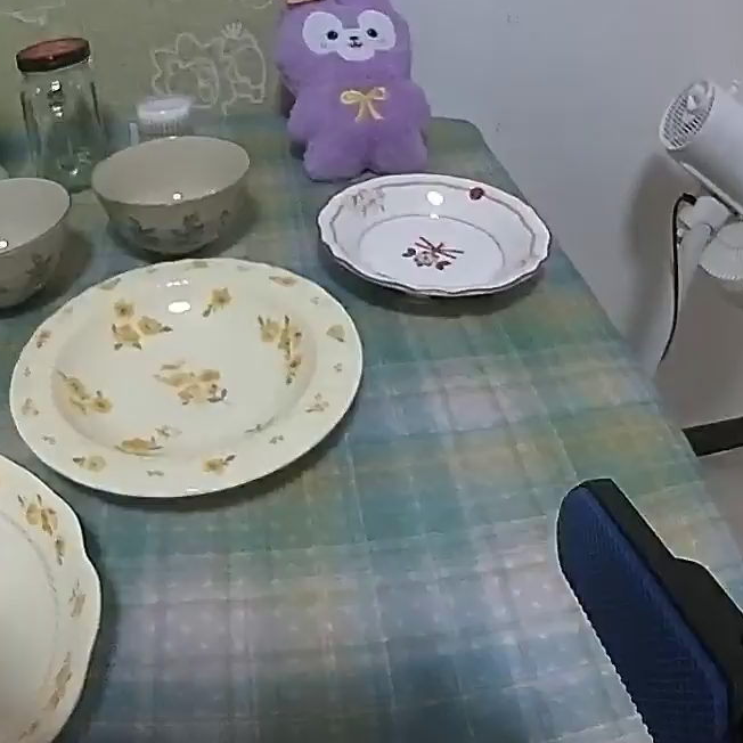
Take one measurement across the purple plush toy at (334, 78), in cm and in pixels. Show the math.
Real size ≈ 12.1 cm
Opposite edges: (287, 86), (411, 66)
Size in pixels = sqrt((411 - 287)^2 + (86 - 66)^2) = 126 px
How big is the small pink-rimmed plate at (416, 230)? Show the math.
Real size ≈ 17.3 cm
Opposite edges: (321, 235), (549, 235)
Size in pixels = 549 - 321 = 228 px
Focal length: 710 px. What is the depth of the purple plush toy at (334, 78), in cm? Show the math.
Distance from the camera = focal length * real size / size in pixels = 710 * 12.1 / 126 = 68.2 cm
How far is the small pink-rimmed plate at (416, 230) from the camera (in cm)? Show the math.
Distance from the camera = focal length * real size / size in pixels = 710 * 17.3 / 228 = 53.9 cm
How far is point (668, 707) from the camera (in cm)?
6.7
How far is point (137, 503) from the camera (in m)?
0.36
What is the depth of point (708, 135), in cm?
60.7
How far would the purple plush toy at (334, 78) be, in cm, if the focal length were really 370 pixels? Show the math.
Distance from the camera = focal length * real size / size in pixels = 370 * 12.1 / 126 = 35.5 cm
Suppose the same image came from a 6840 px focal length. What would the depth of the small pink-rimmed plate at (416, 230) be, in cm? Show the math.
Distance from the camera = focal length * real size / size in pixels = 6840 * 17.3 / 228 = 519.0 cm
